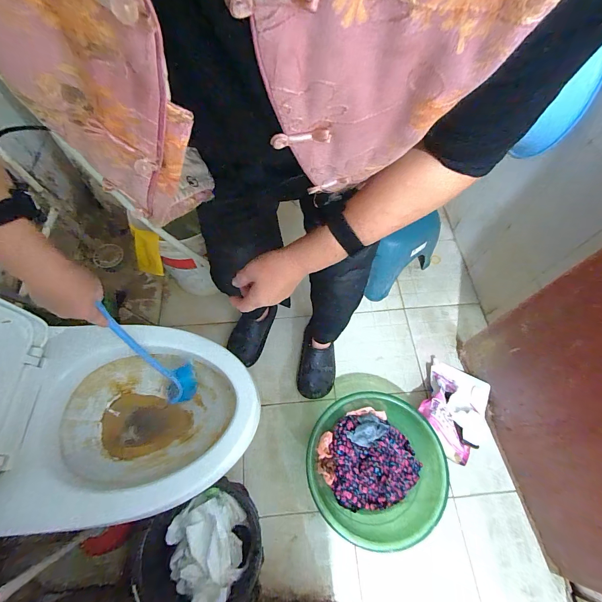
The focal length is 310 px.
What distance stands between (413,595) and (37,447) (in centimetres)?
93.6

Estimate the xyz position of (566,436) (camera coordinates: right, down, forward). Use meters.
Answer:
(0.632, 0.323, 0.743)

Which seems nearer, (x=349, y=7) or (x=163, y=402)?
(x=349, y=7)

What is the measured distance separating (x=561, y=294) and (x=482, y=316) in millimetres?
439

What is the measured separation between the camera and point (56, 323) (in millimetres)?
660

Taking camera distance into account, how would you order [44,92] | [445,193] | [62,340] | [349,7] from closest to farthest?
[349,7], [44,92], [445,193], [62,340]

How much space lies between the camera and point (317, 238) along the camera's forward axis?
0.372 metres

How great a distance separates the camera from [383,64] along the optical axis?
0.576 ft

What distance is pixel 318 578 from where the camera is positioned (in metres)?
0.805

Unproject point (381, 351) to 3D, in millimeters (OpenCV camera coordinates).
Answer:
(281, 175, 1092)

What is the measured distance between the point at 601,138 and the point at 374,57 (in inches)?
35.88

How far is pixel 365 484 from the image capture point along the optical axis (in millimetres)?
851

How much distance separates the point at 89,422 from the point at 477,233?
134.5 centimetres

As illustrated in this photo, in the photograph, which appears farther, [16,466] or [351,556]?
[351,556]

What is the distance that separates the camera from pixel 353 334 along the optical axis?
1.109m

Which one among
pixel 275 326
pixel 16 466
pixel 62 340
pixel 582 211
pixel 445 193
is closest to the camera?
pixel 445 193

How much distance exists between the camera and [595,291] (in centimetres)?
63.9

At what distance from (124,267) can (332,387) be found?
88.9 centimetres

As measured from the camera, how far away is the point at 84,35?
14.9cm

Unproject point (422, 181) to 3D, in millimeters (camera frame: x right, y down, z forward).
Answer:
(122, -121, 314)

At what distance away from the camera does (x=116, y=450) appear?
2.428 ft

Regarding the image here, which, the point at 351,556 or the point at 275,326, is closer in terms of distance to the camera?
the point at 351,556

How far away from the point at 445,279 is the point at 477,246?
160 mm
